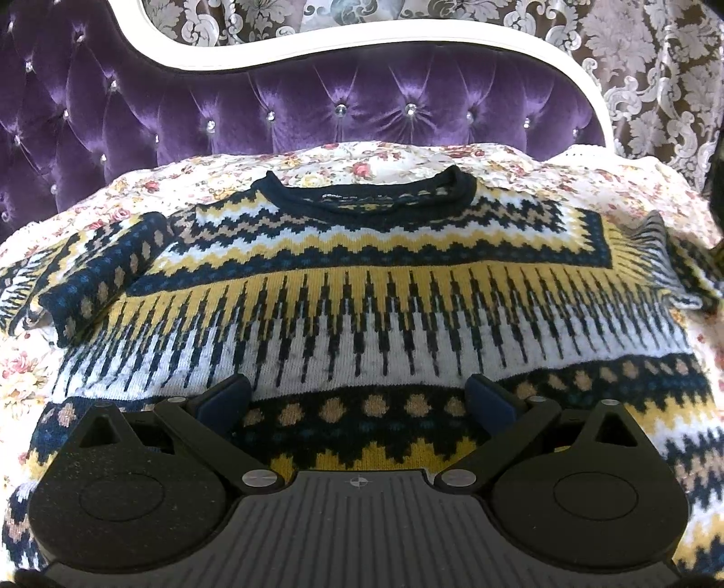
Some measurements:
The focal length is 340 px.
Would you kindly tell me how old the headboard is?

Can't tell from the photo

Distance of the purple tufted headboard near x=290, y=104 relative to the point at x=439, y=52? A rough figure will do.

They're about 217 mm apart.

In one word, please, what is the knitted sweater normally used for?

Wearing

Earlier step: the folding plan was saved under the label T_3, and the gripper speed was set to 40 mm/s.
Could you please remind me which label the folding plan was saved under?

T_3

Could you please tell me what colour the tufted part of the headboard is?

Purple

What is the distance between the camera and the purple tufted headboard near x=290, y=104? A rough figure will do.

Roughly 390 mm.

